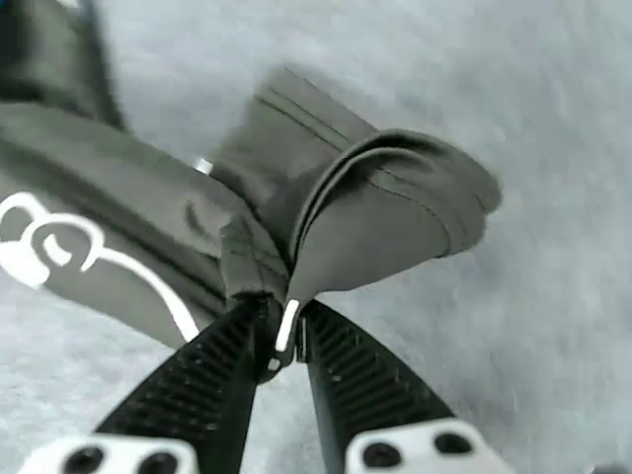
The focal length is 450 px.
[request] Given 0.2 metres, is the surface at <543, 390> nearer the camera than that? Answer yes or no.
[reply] No
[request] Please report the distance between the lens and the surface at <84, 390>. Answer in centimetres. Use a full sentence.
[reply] The z-distance from the camera to the surface at <84, 390> is 25.8 centimetres.
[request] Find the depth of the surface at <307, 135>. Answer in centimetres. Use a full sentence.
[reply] From the lens, the surface at <307, 135> is about 22.7 centimetres away.
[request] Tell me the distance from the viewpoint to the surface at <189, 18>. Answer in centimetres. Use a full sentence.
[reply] In this image, the depth of the surface at <189, 18> is roughly 22.9 centimetres.
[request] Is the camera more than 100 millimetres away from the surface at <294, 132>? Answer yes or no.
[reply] Yes
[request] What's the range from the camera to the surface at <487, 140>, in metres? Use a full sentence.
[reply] The surface at <487, 140> sits 0.237 metres from the camera.
